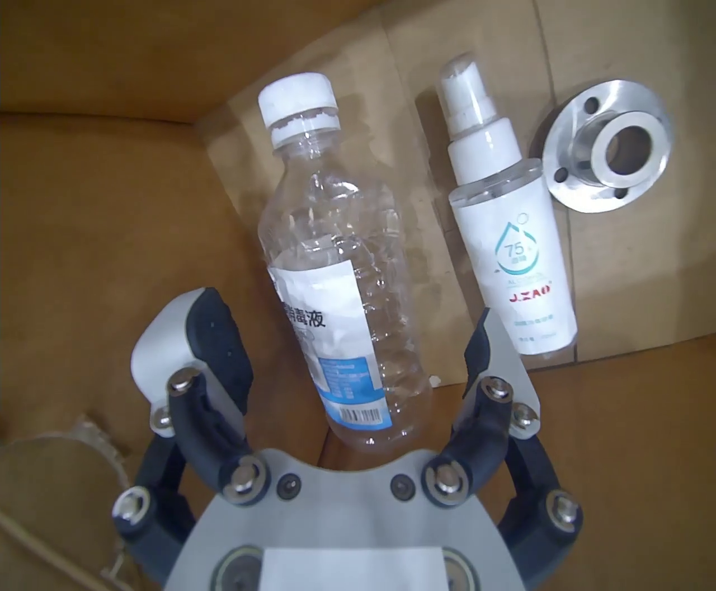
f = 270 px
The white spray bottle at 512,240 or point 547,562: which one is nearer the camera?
Point 547,562
